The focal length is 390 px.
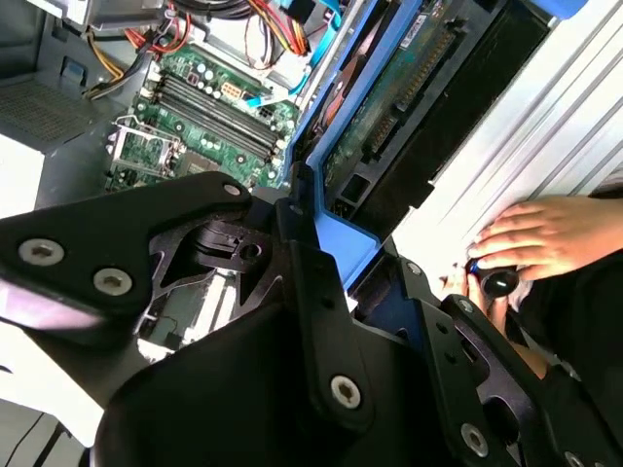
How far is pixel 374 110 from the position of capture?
13.1cm

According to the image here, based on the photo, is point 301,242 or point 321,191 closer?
point 301,242

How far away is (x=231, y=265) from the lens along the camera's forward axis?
0.361ft

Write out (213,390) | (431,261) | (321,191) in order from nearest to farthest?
(213,390) < (321,191) < (431,261)

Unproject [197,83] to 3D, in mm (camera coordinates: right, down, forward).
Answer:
(-117, -154, 397)

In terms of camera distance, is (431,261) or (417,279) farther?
(431,261)

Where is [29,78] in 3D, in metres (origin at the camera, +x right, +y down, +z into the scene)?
(-0.275, -0.151, 0.373)

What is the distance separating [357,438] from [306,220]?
2.62 inches

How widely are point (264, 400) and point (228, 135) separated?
39.5 centimetres

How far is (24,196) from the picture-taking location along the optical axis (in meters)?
0.313

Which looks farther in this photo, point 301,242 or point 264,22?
point 264,22

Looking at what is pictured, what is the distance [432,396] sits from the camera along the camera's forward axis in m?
0.076

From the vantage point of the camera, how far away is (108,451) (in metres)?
0.050

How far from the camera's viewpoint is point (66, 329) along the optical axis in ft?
0.207

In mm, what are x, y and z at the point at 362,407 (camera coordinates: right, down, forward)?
(9, 29, 64)

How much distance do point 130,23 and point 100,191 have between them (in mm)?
229

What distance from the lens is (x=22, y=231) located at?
0.066m

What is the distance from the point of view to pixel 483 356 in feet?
0.355

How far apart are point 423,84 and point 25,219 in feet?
0.349

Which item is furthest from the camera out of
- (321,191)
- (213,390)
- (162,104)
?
(162,104)

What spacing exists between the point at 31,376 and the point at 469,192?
487 mm

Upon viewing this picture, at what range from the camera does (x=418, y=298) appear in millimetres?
112

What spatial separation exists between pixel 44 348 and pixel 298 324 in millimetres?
43
